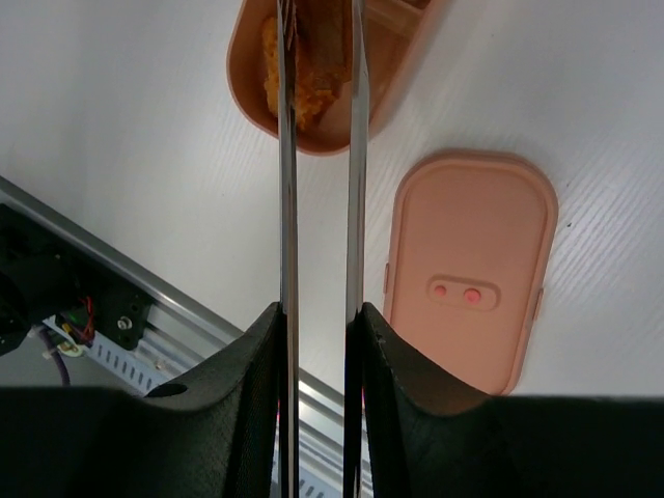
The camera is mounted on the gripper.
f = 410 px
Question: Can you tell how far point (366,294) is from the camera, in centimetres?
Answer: Somewhere near 31.3 cm.

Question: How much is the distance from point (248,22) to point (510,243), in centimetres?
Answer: ~21.2 cm

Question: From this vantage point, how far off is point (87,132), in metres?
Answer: Maybe 0.351 m.

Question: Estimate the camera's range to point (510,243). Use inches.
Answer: Depth: 10.3 in.

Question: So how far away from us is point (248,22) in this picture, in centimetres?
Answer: Close to 24.0 cm.

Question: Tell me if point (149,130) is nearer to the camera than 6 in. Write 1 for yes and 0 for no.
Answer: 0

